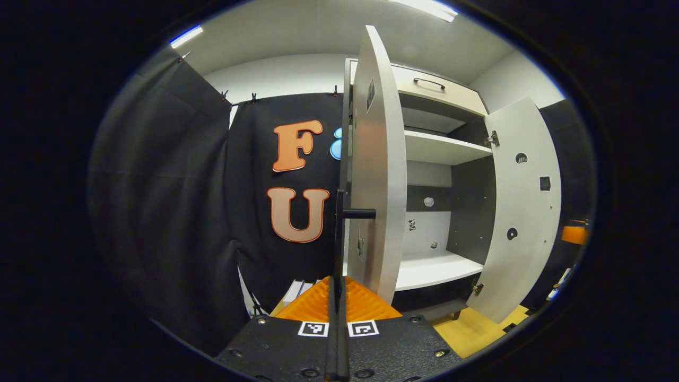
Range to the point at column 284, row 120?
around 83.6 cm

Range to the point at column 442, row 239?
around 60.1 cm

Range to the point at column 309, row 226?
around 78.6 cm

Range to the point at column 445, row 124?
around 48.0 cm

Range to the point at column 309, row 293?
around 10.5 cm

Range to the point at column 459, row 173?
around 54.3 cm

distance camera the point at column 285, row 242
around 79.8 cm

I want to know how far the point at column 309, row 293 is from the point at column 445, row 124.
around 67.0 cm

